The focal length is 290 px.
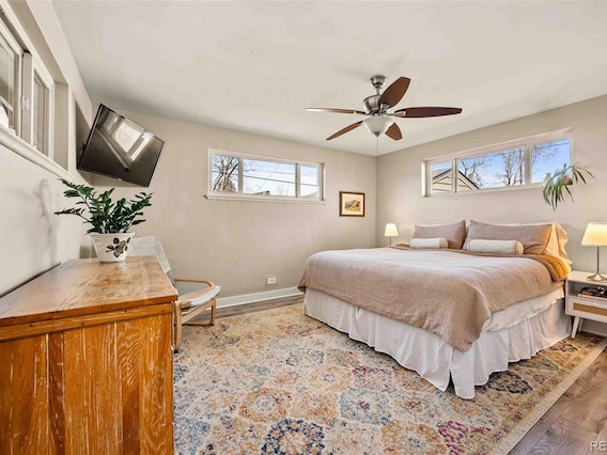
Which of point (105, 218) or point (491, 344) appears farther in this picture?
point (491, 344)

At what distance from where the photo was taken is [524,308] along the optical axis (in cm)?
227

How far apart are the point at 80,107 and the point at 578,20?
3.77 metres

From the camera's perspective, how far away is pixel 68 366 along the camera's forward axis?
69cm

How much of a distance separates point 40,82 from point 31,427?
2.07 metres

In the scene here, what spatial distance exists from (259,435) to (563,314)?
3.14 metres

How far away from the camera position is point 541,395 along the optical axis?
1.80 meters

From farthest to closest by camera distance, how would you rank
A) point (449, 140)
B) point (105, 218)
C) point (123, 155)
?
1. point (449, 140)
2. point (123, 155)
3. point (105, 218)

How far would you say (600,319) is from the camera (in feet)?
8.11

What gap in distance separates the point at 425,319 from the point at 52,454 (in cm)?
199

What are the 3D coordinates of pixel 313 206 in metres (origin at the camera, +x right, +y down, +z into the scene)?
(0.19, -0.35, 4.76)

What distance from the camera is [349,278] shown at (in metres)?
2.77

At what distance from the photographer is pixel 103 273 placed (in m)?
1.22

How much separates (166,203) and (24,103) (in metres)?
2.11

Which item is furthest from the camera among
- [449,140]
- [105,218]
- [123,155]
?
[449,140]

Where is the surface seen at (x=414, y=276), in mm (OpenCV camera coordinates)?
(878, 383, 2203)

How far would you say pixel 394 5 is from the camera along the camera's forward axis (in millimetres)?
1693

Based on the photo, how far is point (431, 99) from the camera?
2938mm

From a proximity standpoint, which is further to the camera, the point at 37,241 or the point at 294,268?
the point at 294,268

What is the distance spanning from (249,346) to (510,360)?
220 cm

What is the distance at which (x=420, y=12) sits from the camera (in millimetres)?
1737

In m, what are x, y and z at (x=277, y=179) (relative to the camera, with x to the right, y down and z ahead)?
(-0.39, -0.74, 4.50)

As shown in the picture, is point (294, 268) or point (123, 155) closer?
point (123, 155)
